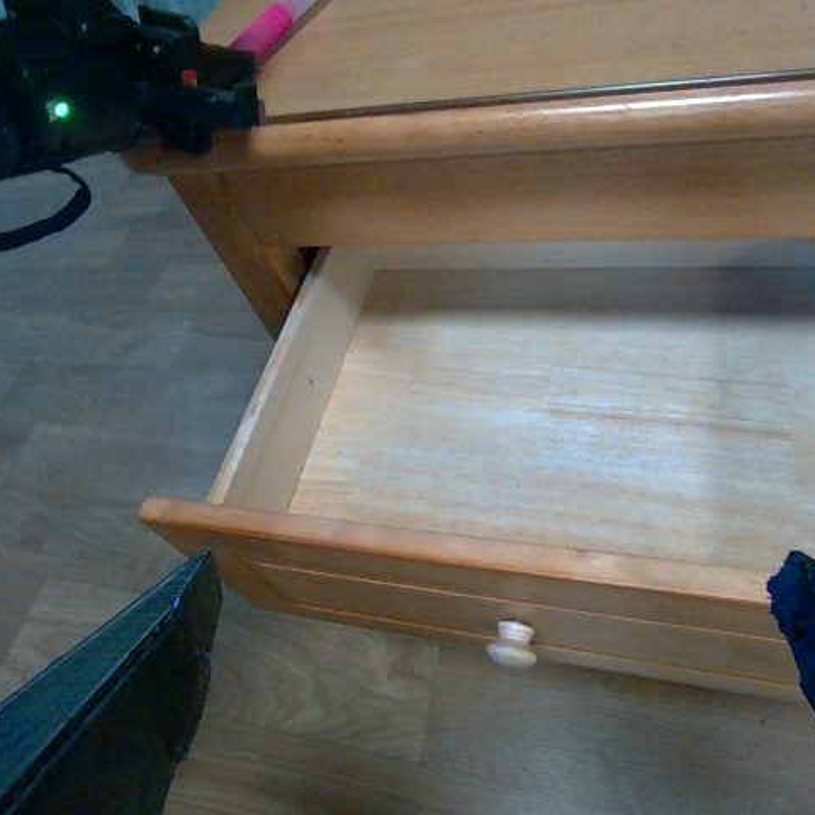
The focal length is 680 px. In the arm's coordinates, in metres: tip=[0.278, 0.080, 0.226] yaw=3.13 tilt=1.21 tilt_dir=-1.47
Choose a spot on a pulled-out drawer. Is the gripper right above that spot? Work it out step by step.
Pulled-out drawer: pixel (393, 552)
Going straight down, the gripper lands: below the image
Gap right in the image ≈ -0.069 m
Gap up in the image ≈ 0.092 m
Image right, in the arm's axes = (cos(yaw), sin(yaw)) = (cos(3.13), sin(3.13)) = (-1.000, 0.012)
Image up, in the arm's axes = (-sin(yaw), cos(yaw)) = (-0.012, -1.000)
Move = gap right * image right + gap up * image up = -0.069 * (-1.000, 0.012) + 0.092 * (-0.012, -1.000) = (0.068, -0.093) m
New position = tip + move = (0.278, 0.080) + (0.068, -0.093) = (0.346, -0.013) m
Distance to move = sqrt(0.068^2 + (-0.093)^2) = 0.115 m
Lined up (within 0.02 m)? 0.115 >= 0.02, so no
